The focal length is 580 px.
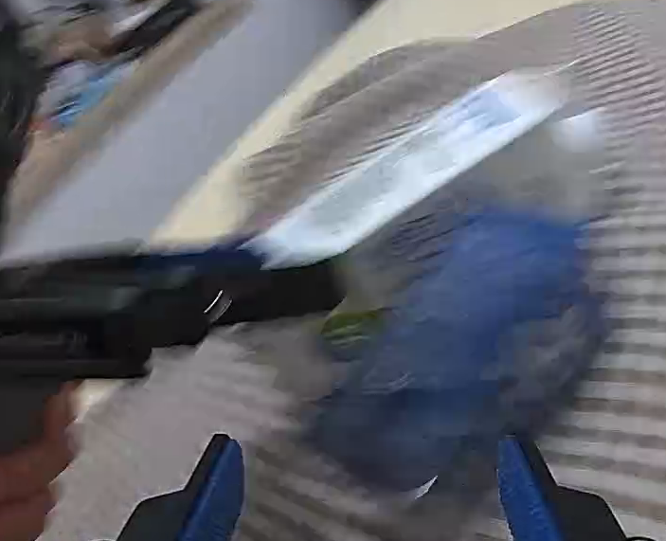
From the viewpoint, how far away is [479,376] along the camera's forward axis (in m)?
0.23

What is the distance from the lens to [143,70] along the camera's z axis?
1.36m

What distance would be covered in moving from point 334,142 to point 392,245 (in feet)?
0.99

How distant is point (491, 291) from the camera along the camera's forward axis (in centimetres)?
24.0

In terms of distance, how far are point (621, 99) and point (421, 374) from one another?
0.917ft

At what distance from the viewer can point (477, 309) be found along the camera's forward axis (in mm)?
238

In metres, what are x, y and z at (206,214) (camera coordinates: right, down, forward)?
(-0.157, -0.070, 0.708)

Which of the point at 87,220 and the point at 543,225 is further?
the point at 87,220

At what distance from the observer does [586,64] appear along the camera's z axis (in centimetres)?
43.8

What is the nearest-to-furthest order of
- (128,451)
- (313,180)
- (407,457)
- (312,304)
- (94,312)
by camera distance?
(94,312), (312,304), (407,457), (128,451), (313,180)

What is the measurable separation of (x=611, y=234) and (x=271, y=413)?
22.5 cm

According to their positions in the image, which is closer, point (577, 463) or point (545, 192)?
point (577, 463)

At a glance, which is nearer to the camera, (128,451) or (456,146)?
(456,146)

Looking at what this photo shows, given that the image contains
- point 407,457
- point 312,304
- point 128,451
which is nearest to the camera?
point 312,304

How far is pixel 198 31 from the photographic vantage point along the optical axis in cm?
146.7

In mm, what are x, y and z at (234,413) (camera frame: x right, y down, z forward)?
(-66, 94, 373)

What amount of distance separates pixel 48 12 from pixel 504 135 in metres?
1.66

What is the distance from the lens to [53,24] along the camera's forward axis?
1.44 meters

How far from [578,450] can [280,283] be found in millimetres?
138

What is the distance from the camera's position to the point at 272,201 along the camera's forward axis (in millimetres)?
565

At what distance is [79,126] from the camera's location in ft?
4.11

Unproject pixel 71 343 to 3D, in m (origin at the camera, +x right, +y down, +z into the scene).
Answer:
(-0.078, 0.021, 0.160)

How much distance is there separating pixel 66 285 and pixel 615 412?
0.21m
